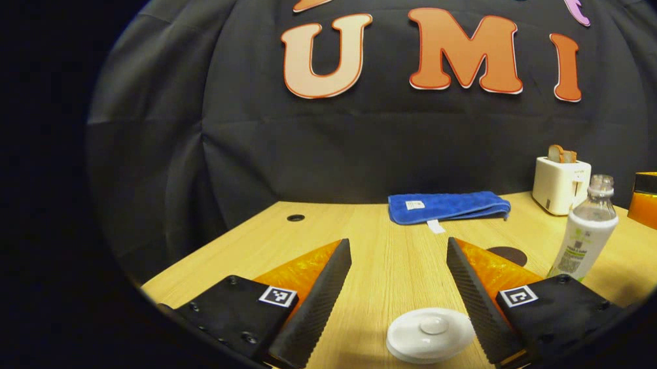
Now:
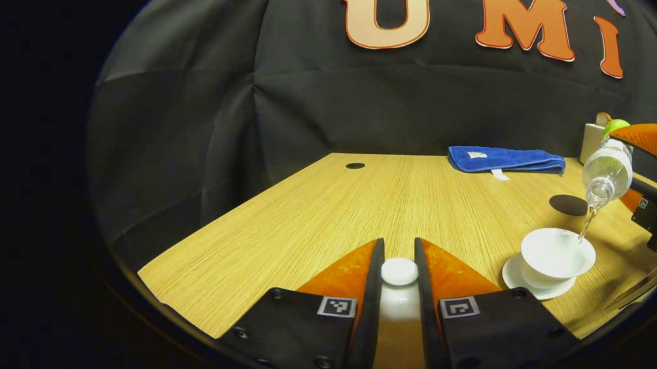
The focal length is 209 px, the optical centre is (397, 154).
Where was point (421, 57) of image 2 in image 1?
[355, 106]
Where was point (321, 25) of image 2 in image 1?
[262, 73]
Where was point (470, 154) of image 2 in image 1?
[407, 205]
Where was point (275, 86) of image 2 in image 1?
[223, 135]
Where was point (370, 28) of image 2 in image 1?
[306, 75]
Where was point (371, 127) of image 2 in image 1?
[310, 178]
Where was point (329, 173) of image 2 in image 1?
[270, 225]
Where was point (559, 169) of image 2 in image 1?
[502, 214]
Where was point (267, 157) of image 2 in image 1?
[221, 205]
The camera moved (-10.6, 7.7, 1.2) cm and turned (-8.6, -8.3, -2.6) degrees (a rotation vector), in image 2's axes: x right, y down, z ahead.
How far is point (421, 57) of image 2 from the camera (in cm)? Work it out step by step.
In image 1: (355, 106)
Lens distortion: too large to triangulate
Estimated depth ~ 57.0 cm
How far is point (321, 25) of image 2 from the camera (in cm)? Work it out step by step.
In image 1: (262, 73)
Lens distortion: too large to triangulate
Estimated depth ~ 54.3 cm
